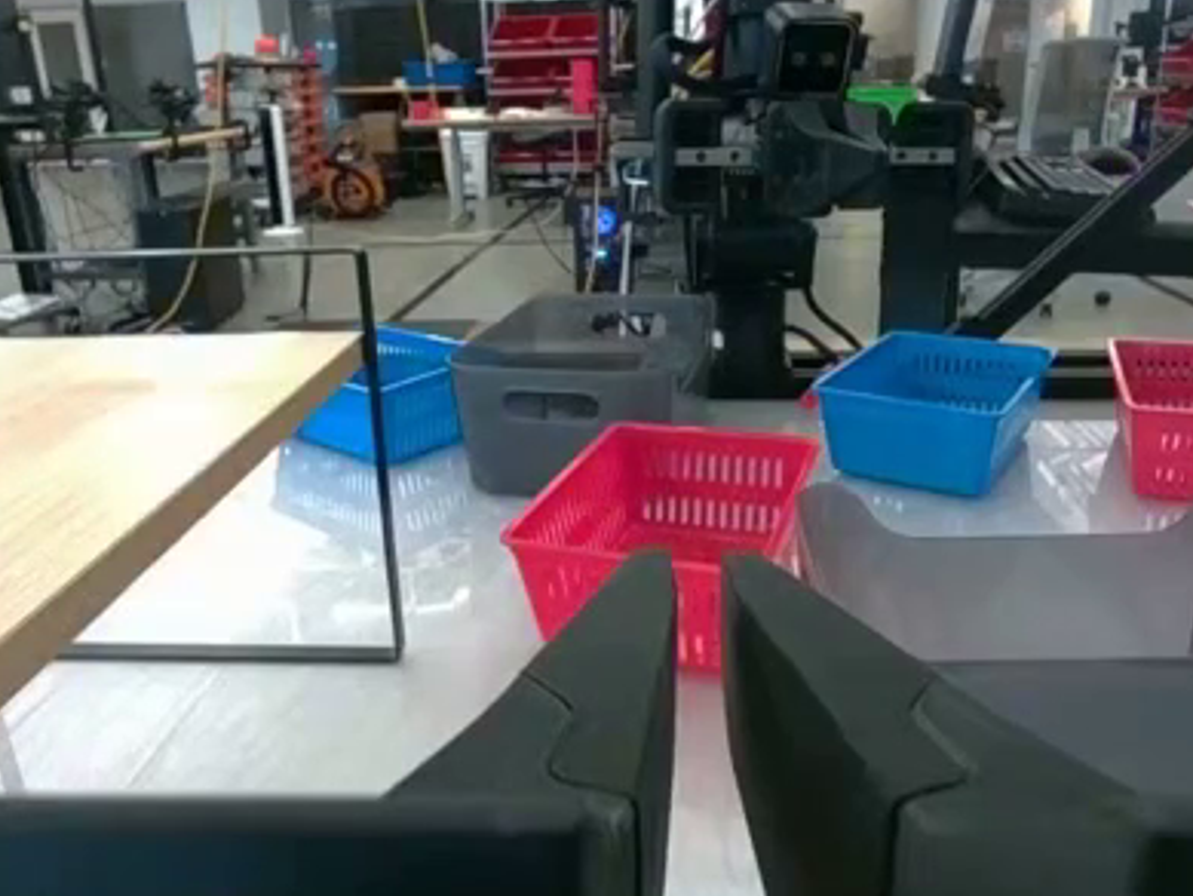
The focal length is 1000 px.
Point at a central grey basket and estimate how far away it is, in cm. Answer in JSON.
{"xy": [587, 363], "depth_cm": 60.4}
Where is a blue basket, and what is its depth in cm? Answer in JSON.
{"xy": [936, 428], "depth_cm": 58.5}
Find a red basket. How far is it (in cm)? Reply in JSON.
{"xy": [682, 489], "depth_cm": 54.8}
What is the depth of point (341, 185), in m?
3.71
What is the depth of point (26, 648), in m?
0.21
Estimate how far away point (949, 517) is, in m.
0.57
